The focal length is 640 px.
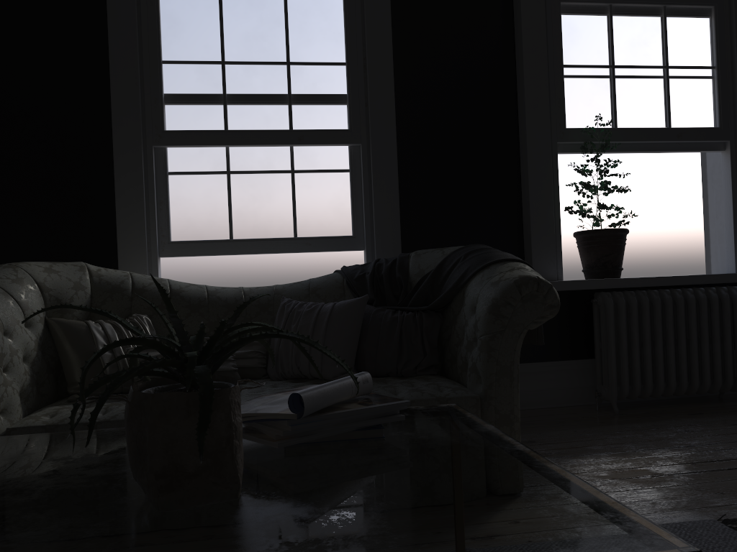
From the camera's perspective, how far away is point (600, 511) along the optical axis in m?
0.95

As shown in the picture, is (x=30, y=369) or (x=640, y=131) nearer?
(x=30, y=369)

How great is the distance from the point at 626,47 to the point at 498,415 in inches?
127

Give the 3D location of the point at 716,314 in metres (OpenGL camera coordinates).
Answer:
(2.41, -0.18, -4.42)

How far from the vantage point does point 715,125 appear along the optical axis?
188 inches

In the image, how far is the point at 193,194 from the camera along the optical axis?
4.24 meters

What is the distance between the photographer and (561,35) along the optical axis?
4.56 m

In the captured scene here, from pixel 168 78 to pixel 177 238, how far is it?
3.43 feet

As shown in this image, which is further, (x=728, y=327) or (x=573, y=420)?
(x=728, y=327)

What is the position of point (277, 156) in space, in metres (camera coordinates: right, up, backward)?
(-0.62, 0.90, -4.33)

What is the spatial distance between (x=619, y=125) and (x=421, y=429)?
3.85 meters

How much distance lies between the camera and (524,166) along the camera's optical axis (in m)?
4.54

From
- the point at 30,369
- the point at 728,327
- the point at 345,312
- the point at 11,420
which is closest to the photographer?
the point at 11,420

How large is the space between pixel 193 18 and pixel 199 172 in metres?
1.01

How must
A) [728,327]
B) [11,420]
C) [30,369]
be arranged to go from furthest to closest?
[728,327], [30,369], [11,420]

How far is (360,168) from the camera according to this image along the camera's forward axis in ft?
14.4

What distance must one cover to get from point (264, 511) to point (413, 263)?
108 inches

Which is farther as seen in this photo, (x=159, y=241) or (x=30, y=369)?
(x=159, y=241)

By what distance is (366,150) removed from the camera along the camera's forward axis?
171 inches

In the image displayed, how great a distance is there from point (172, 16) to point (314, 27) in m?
0.93

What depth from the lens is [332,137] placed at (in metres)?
4.30

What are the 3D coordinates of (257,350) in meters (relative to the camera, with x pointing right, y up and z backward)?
(-0.60, -0.34, -3.46)

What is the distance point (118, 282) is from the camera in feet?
11.6
